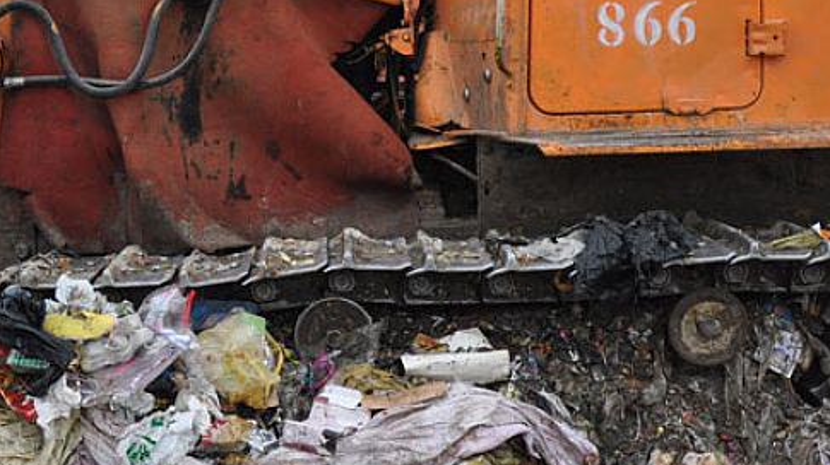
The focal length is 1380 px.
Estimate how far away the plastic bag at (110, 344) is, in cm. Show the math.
Opposite edges: (80, 371), (144, 324)
True span: about 20.6 cm
Span in the image = sqrt((144 - 80)^2 + (371 - 324)^2) = 79 px
Depth = focal length * true span / span in the image = 1380 * 20.6 / 79 = 359.8 cm
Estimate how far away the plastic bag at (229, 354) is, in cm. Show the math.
Opposite edges: (237, 309), (236, 408)
True span: about 26.5 cm
Span in the image = sqrt((237 - 236)^2 + (408 - 309)^2) = 99 px
Depth = focal length * true span / span in the image = 1380 * 26.5 / 99 = 369.4 cm
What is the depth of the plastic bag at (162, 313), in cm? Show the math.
Opposite edges: (178, 286), (178, 349)
True span: about 16.8 cm
Span in the image = 349 - 286 = 63 px
Depth = focal length * true span / span in the image = 1380 * 16.8 / 63 = 368.0 cm
